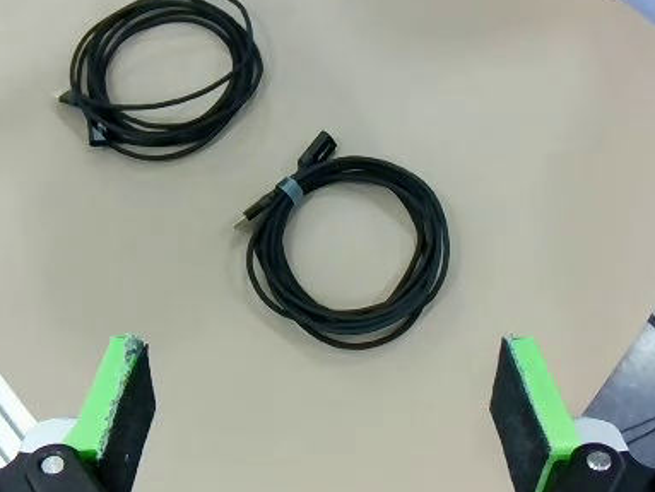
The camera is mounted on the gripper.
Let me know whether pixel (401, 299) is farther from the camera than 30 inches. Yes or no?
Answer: no
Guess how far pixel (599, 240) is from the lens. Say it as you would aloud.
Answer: seventeen inches
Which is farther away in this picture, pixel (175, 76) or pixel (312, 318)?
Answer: pixel (175, 76)
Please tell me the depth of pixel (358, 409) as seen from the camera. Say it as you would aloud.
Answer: sixteen inches
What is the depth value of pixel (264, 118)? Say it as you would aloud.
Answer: nineteen inches
